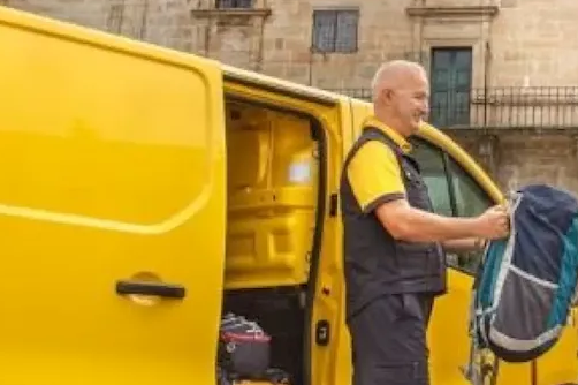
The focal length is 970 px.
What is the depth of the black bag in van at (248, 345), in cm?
508.6
